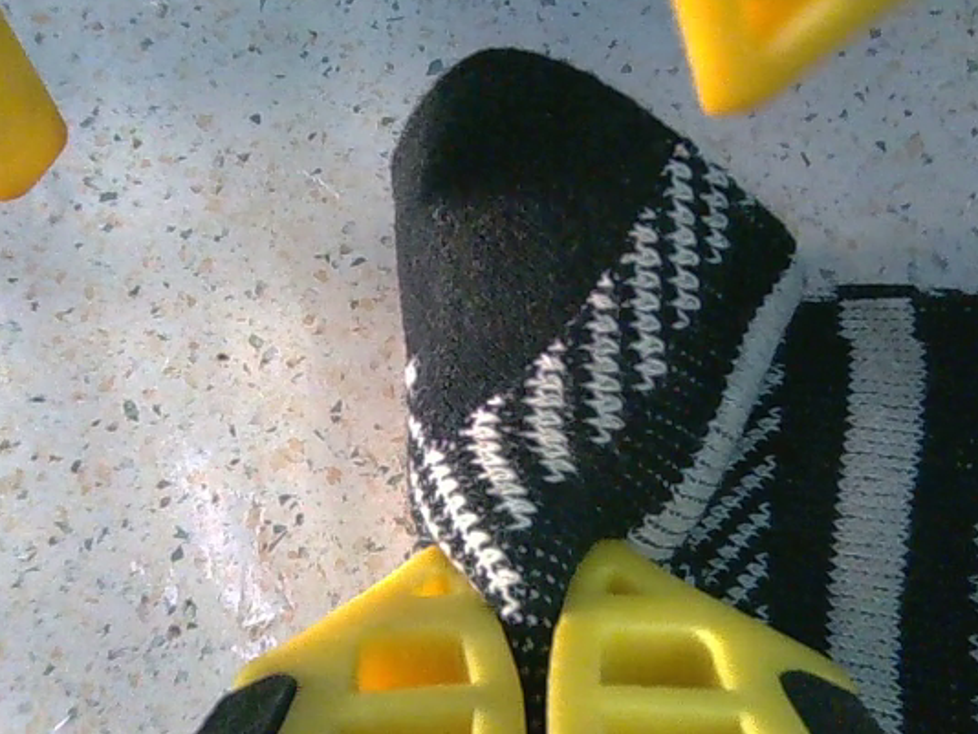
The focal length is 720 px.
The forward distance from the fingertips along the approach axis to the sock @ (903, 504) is 1.8 cm.
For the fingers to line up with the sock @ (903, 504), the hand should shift 5.6 cm right.
